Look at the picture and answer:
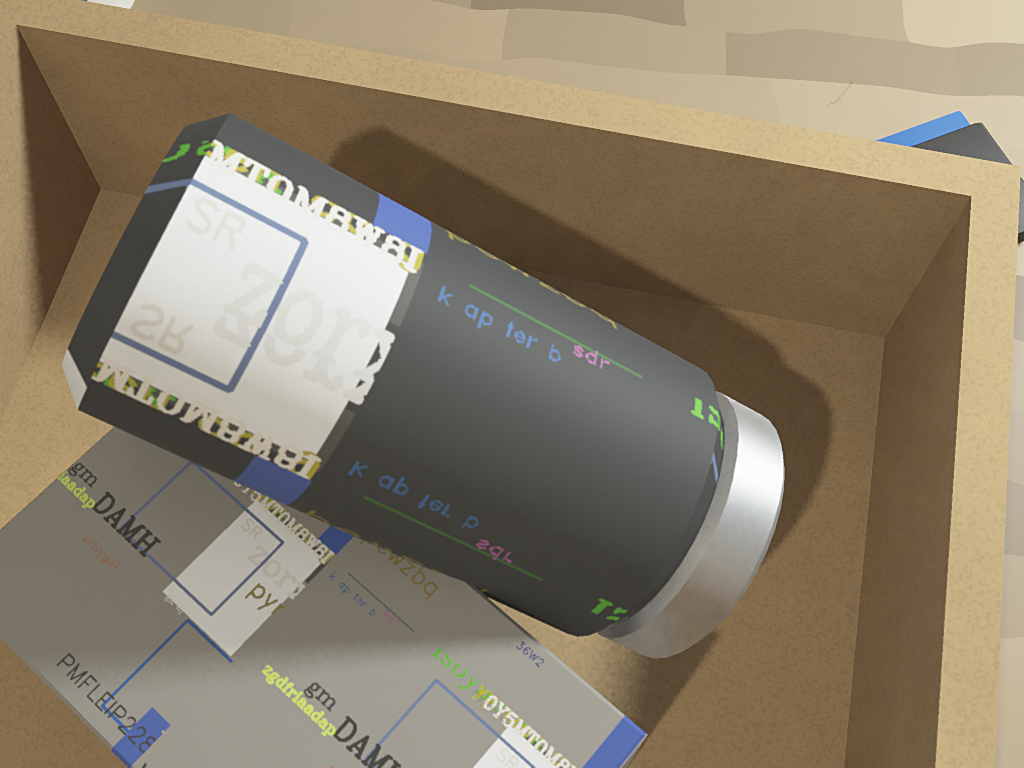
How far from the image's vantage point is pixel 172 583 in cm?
24.0

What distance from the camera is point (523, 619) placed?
316mm

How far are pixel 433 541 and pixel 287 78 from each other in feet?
0.444

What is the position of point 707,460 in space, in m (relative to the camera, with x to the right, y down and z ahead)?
(0.037, 0.015, 0.233)

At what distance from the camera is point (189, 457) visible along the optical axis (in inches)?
8.92

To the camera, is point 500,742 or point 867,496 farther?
point 867,496

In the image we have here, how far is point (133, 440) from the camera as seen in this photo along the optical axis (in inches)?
9.98

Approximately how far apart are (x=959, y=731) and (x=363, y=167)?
0.664ft

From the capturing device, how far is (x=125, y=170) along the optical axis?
359 mm

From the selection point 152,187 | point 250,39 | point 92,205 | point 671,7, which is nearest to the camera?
point 152,187

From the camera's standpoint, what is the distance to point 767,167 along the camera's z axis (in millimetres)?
294

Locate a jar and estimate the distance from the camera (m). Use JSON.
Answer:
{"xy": [424, 396], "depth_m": 0.215}

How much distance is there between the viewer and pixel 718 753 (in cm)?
30.2

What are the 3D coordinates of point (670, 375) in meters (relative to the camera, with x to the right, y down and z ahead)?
(0.031, -0.002, 0.240)

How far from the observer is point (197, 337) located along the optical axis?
205 millimetres

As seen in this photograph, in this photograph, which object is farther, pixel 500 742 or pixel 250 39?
pixel 250 39

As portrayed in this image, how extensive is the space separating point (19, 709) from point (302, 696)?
11.4cm

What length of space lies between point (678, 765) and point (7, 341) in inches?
8.28
